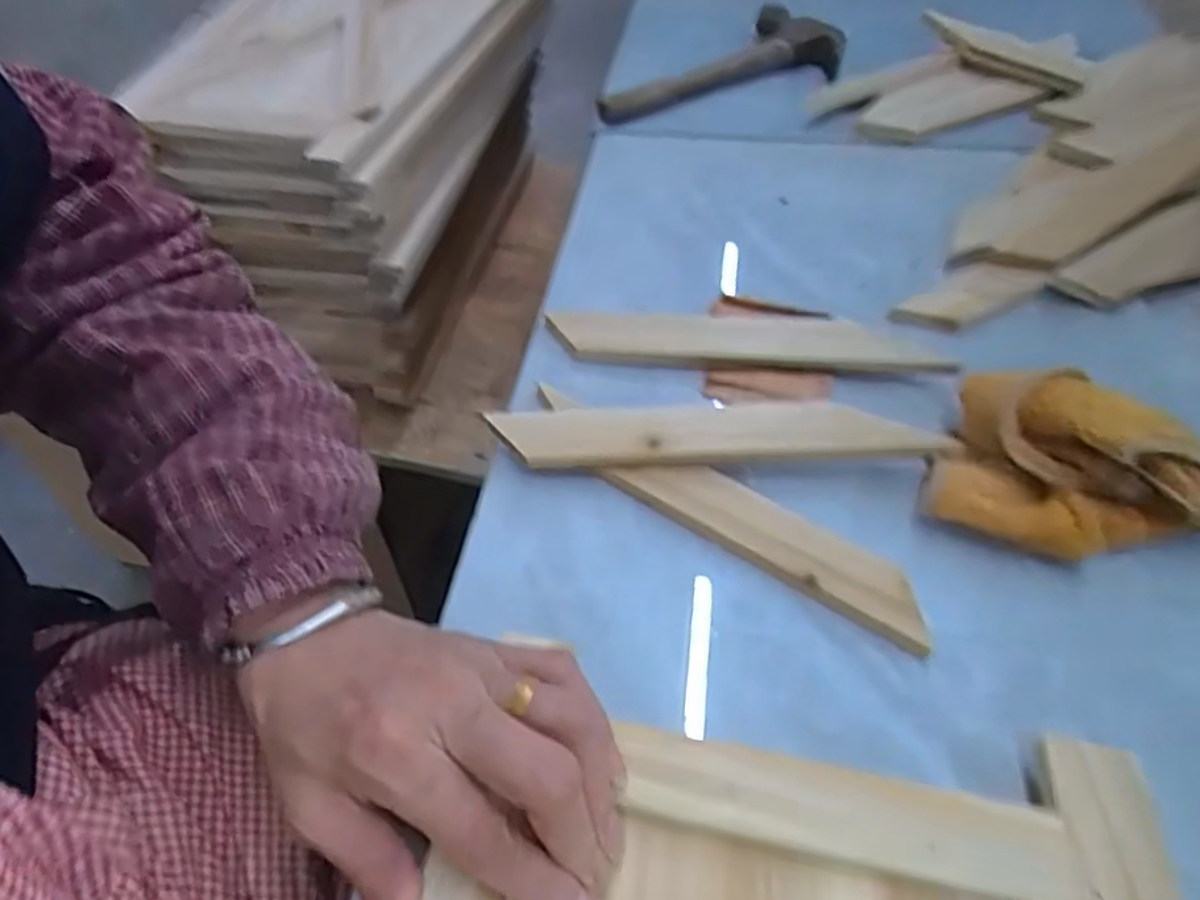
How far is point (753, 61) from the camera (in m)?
0.555
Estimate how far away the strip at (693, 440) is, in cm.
34.3
